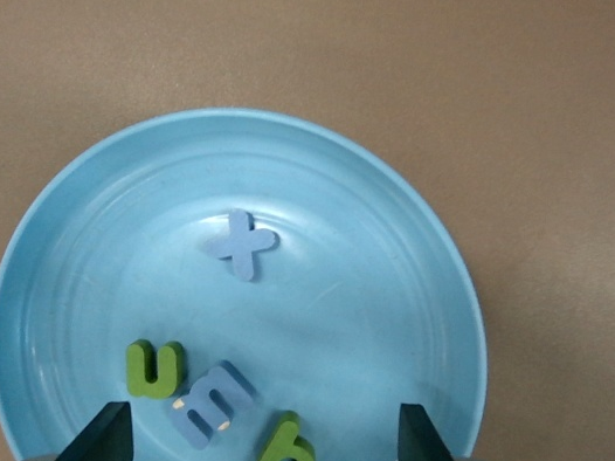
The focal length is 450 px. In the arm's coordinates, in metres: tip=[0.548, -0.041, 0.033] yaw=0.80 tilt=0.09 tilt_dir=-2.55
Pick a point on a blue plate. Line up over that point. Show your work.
Blue plate: pixel (359, 322)
Where the gripper would land: (277, 394)
Error right in the image ≈ 0.036 m
Error up in the image ≈ 0.032 m
Image right, in the arm's axes = (cos(yaw), sin(yaw)) = (cos(0.80), sin(0.80)) = (0.697, 0.717)
Image up, in the arm's axes = (-sin(yaw), cos(yaw)) = (-0.717, 0.697)
Move = error right × image right + error up × image up = 0.036 × (0.697, 0.717) + 0.032 × (-0.717, 0.697) = (0.002, 0.048) m
Target = tip + move = (0.548, -0.041) + (0.002, 0.048) = (0.550, 0.007) m
Length of the move = √(0.002² + 0.048²) = 0.048 m
Lined up already (within 0.02 m)? 0.048 ≥ 0.02, so no
